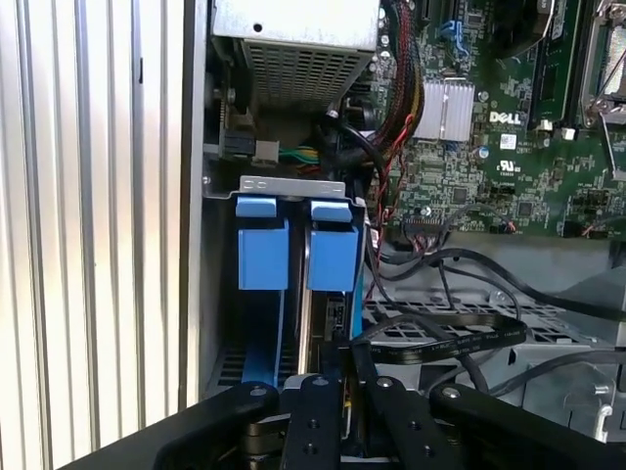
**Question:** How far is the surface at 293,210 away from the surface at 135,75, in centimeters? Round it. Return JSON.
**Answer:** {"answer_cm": 20}

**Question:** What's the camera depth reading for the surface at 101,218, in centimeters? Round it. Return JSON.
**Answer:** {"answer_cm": 30}

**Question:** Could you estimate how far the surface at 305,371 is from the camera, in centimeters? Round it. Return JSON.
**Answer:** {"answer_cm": 18}

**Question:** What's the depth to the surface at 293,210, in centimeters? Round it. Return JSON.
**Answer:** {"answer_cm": 17}

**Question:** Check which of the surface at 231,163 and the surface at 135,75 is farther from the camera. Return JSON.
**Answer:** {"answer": "surface at 135,75"}

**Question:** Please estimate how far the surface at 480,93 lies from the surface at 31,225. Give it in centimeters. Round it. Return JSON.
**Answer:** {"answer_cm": 36}

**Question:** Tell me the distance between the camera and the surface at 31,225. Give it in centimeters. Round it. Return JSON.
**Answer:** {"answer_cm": 29}

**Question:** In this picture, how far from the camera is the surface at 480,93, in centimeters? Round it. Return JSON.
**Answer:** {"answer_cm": 30}

